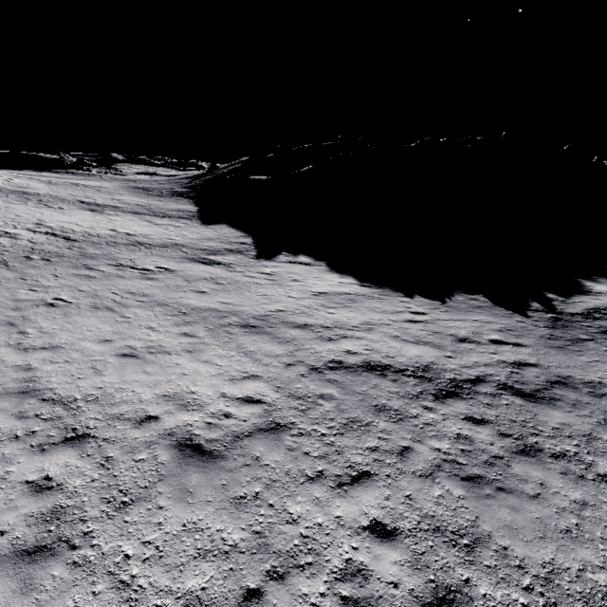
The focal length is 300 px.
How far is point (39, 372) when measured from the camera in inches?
308

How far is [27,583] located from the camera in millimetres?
4020

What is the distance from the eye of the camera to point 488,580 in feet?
15.4

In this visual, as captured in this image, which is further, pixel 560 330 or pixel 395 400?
pixel 560 330

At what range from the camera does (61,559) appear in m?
4.31

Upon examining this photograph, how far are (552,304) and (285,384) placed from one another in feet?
48.1

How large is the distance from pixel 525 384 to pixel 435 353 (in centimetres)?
271

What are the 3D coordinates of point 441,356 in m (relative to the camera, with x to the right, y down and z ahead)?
(4.88, 1.86, 10.73)

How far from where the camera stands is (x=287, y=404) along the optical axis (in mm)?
7992

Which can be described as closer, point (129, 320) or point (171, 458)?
point (171, 458)

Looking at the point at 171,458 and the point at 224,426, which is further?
the point at 224,426

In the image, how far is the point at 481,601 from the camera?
14.5ft

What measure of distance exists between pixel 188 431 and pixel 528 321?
14.3m

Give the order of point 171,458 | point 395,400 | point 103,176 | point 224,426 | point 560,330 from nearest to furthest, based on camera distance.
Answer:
point 171,458, point 224,426, point 395,400, point 560,330, point 103,176

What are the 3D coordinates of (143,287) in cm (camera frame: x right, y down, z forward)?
(-747, -73, 1419)

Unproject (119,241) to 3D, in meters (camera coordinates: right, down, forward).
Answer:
(-12.94, -4.36, 21.30)

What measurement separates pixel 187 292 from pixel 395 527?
40.4ft

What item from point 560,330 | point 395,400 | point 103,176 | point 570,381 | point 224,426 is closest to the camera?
point 224,426

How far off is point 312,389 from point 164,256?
15.0 metres

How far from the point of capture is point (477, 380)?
9469mm

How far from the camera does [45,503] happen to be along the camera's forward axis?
4.96 meters

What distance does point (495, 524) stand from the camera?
5.47 meters

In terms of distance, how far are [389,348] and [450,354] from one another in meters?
2.16
